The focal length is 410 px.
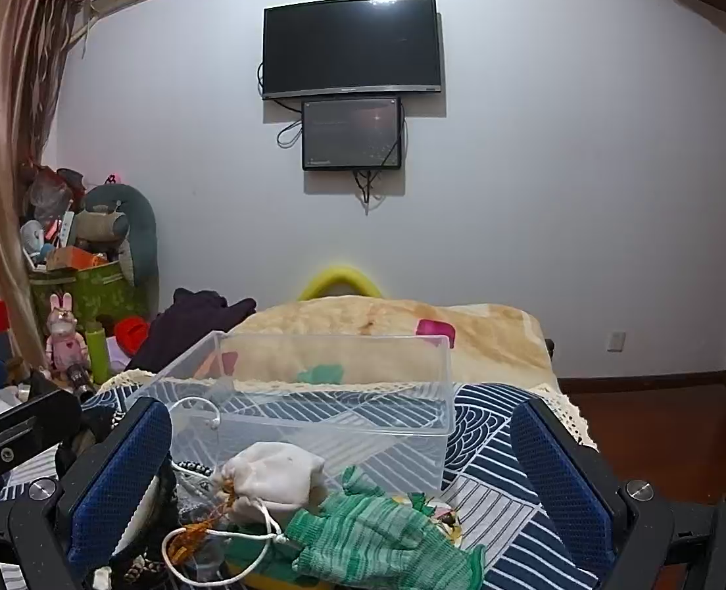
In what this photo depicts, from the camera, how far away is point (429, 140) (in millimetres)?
1511

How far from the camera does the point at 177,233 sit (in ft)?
5.725

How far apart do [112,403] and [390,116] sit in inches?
53.82

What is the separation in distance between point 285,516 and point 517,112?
64.29 inches

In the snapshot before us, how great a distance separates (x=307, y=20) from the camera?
54.11 inches

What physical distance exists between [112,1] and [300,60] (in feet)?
4.058

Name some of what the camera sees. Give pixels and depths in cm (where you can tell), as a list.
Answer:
- beige blanket (361, 315): 90.7 cm
- clear plastic bin (324, 401)
- dark television (351, 46): 138.7 cm
- yellow-and-green sponge (283, 575): 18.0 cm
- green knitted glove (390, 539): 19.2 cm

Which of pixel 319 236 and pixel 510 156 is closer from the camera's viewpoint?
pixel 510 156

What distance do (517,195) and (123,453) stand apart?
1.648 meters

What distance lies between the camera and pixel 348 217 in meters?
1.634

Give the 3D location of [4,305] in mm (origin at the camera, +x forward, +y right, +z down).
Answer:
(862, -1063, 34)

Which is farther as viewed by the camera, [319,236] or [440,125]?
[319,236]

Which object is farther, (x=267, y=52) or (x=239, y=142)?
(x=239, y=142)

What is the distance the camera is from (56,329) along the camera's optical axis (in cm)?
93.1

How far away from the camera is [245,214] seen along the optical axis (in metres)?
1.686

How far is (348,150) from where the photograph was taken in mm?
1494

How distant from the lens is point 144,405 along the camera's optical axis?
94 mm

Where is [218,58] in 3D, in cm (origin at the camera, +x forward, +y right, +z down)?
(151.5, -63.0, -106.0)
